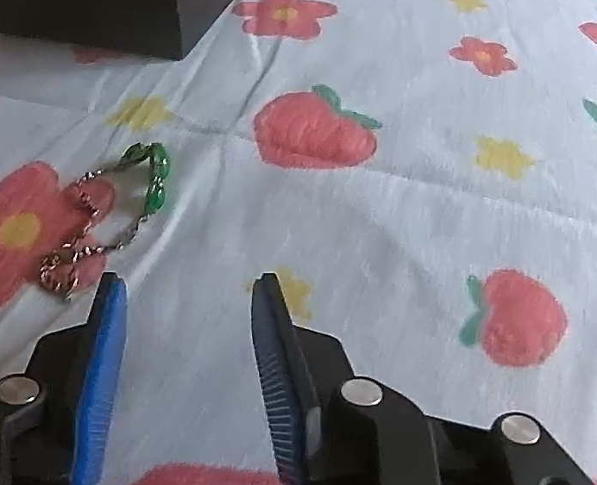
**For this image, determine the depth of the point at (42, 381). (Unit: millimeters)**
~75 mm.

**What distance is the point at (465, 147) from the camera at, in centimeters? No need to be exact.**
~20 cm.

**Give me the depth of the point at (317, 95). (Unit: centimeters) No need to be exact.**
~22 cm.

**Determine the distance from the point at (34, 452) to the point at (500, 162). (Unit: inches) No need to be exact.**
~7 in.

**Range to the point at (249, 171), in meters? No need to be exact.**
~0.19 m.

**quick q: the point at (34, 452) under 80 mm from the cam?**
Yep.

